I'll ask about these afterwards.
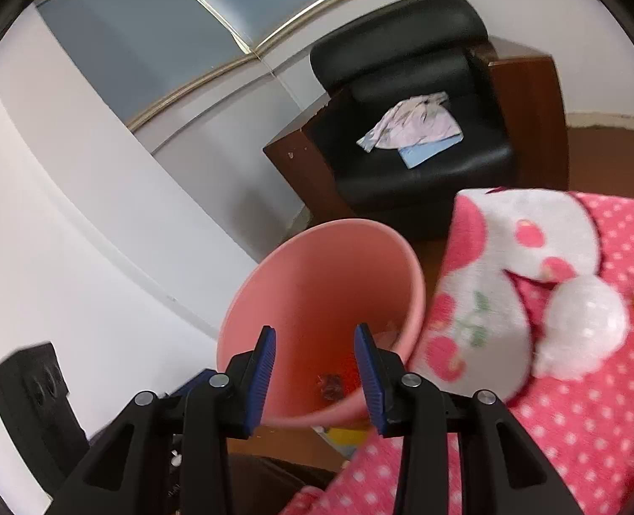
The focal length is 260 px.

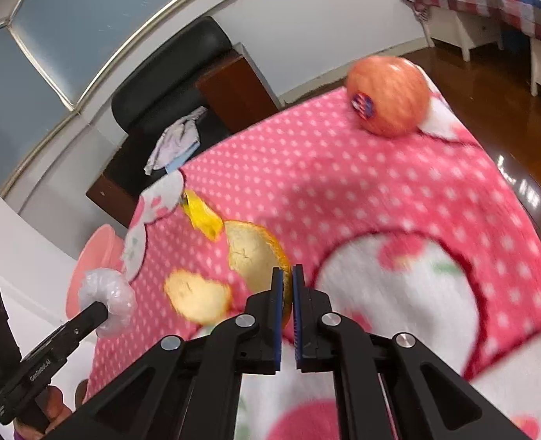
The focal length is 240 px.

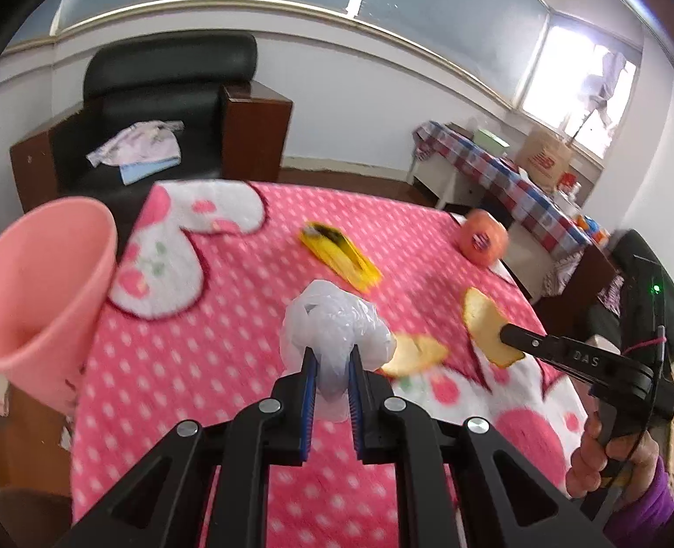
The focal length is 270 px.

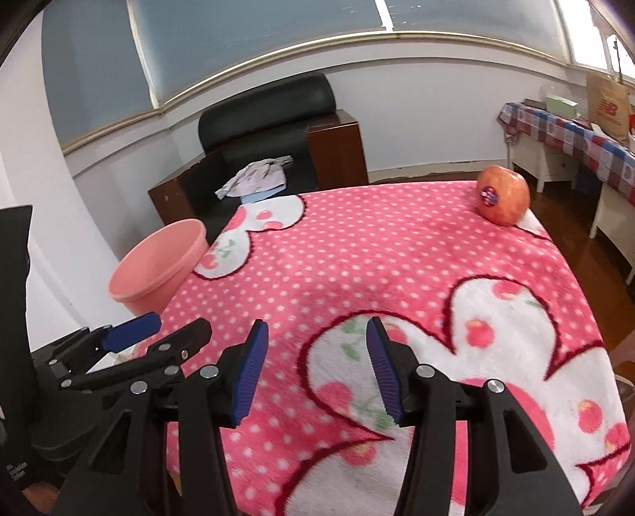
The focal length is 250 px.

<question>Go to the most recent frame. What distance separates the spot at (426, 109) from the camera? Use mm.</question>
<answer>That's 1254 mm.</answer>
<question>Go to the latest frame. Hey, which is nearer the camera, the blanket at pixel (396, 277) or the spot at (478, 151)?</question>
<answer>The blanket at pixel (396, 277), it seems.</answer>
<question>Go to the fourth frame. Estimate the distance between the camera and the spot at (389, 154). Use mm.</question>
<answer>It's roughly 1487 mm from the lens.</answer>
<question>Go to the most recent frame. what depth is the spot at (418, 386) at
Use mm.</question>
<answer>The camera is 71 mm from the spot at (418, 386).</answer>
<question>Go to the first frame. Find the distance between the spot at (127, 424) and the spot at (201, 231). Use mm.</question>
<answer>It's about 811 mm.</answer>
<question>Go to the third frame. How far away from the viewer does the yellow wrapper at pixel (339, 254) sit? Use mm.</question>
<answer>259 mm from the camera.</answer>
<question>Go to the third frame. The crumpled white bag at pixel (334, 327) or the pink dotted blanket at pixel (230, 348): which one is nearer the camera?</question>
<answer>The crumpled white bag is nearer.</answer>
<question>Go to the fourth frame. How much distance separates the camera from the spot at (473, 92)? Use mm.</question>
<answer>It's 1112 mm away.</answer>
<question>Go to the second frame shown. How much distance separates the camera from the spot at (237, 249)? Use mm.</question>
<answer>I'd estimate 151 mm.</answer>
